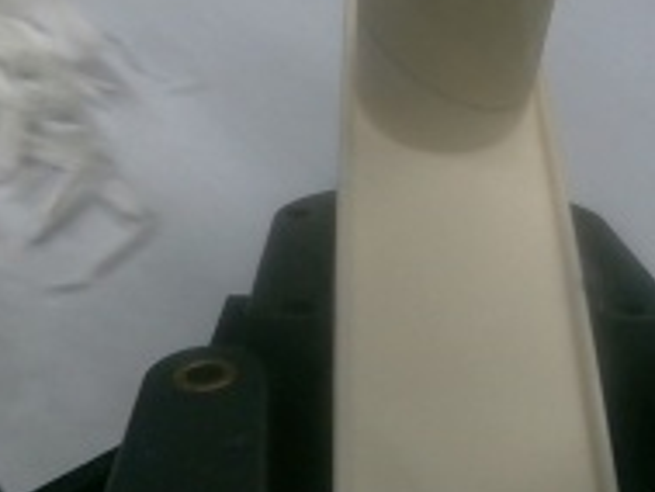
the brush at (469, 341) depth estimate (centimeters) ... 7.8
pixel (237, 147) camera depth (centimeters) ... 23.6
pixel (112, 296) vs pixel (573, 323) farther ... pixel (112, 296)
far object pixel (573, 431) vs pixel (587, 119) ... pixel (587, 119)
